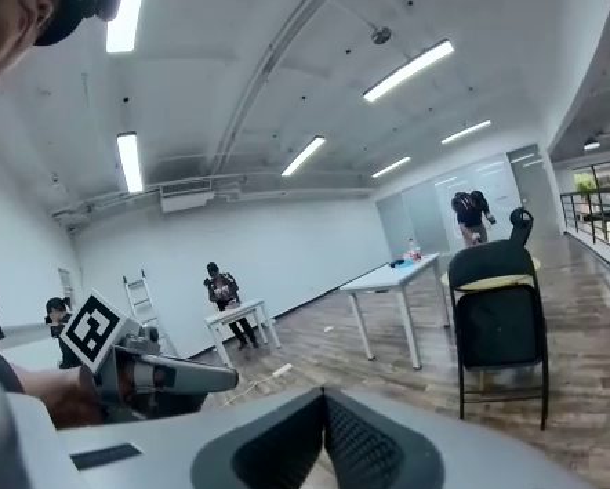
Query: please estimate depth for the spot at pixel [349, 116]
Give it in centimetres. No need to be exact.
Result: around 419 centimetres
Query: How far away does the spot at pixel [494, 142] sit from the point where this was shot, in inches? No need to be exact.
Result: around 154 inches
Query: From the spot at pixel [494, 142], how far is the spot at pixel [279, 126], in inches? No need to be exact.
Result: around 206 inches
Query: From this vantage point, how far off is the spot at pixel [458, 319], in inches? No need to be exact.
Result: around 33 inches
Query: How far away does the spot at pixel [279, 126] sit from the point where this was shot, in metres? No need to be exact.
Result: around 3.91 metres
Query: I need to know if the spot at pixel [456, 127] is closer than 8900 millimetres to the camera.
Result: yes
